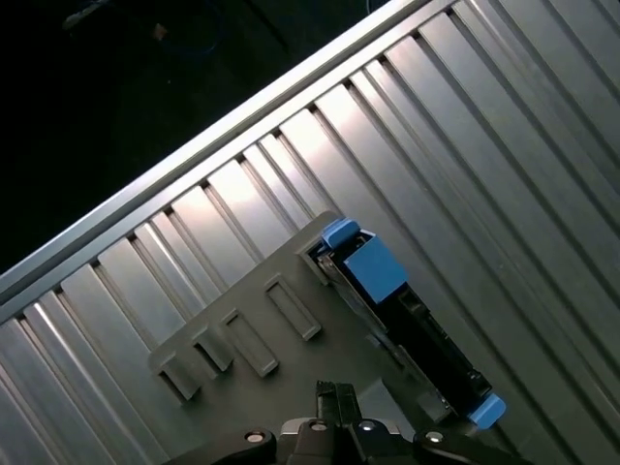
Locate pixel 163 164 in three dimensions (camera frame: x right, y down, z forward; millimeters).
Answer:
(-131, -65, 340)

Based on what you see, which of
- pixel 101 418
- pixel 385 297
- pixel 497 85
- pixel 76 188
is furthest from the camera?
pixel 76 188

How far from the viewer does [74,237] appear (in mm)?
334

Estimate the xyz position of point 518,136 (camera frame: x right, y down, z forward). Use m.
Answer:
(0.190, -0.092, 0.347)

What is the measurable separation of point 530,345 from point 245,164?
0.990ft

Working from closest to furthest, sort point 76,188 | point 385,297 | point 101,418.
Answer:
point 385,297 → point 101,418 → point 76,188

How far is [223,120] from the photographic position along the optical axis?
1.124ft

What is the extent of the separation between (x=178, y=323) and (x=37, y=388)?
5.25 inches

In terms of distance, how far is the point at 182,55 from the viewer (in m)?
1.138

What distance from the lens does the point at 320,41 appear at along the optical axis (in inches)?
44.64

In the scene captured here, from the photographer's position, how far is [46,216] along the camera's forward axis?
1101 millimetres

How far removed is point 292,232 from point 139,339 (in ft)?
0.534

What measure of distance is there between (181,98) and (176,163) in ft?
2.940

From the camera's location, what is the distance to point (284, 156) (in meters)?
0.342

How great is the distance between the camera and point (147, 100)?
1.127 meters

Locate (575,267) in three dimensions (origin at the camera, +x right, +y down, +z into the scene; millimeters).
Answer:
(239, 27, 342)

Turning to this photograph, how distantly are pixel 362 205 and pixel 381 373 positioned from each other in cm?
14.6

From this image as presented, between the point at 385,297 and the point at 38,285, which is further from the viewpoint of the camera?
the point at 38,285

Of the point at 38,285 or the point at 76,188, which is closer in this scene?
the point at 38,285

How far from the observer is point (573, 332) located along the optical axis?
33.9cm

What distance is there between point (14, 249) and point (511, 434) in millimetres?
1290

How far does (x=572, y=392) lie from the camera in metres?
0.337
